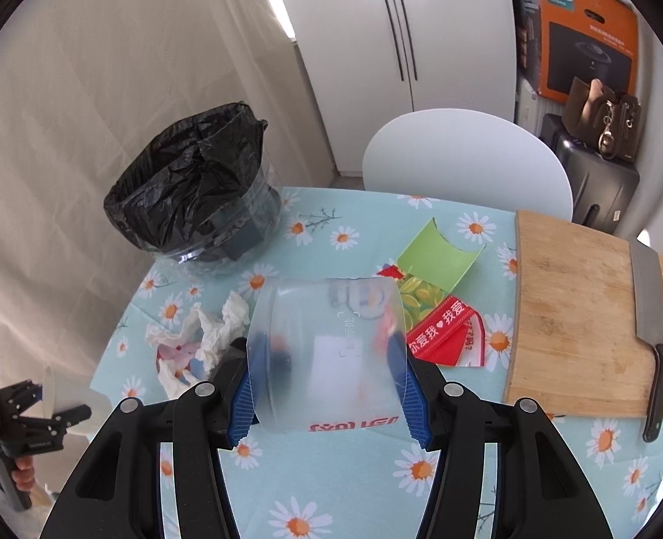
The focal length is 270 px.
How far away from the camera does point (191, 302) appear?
0.37m

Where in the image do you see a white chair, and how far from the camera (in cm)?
[467, 163], 39.3 cm

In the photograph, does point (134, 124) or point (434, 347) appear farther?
point (134, 124)

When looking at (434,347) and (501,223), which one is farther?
(501,223)

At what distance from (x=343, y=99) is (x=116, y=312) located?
4.311 ft

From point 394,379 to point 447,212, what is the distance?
311mm

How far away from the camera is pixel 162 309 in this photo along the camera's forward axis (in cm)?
37.5

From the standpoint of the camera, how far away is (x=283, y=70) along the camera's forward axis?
0.95 m

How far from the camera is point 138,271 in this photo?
1.947 feet

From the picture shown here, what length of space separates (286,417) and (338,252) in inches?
10.74

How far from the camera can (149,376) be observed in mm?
308

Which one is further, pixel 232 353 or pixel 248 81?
pixel 248 81

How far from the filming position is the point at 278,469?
212mm

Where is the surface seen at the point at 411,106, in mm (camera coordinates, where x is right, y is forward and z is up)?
(382, 1078, 769)

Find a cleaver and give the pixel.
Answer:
(651, 321)

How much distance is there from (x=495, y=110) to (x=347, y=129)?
78.2 cm

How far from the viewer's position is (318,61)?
3.340 ft

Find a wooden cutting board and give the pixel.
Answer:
[581, 312]

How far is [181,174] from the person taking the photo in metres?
0.22

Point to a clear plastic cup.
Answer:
(326, 352)

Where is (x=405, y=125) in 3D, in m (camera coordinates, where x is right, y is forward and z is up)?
(0.133, 0.421, 0.255)
